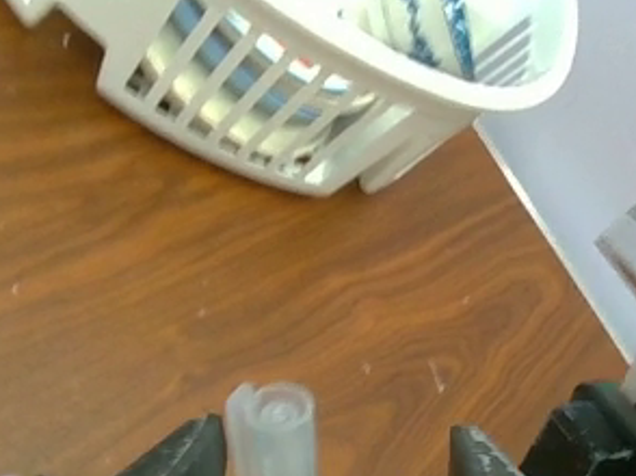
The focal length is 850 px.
Weighing the spot at pixel (191,200) against the spot at pixel (617,176) for camera distance, the nearer is the spot at pixel (191,200).
Along the camera's viewing axis, the spot at pixel (634,455) is 183 millimeters out.
The spot at pixel (448,22) has a depth from the camera of 549 millimeters.
Between the spot at pixel (319,299) and the spot at pixel (221,394), the object deeper in the scene is the spot at pixel (319,299).
The distance from the camera to the spot at pixel (265,87) comes out to 486 millimeters.
The straight-line distance between the spot at pixel (617,176) and the spot at pixel (191,200) is 419 millimeters.
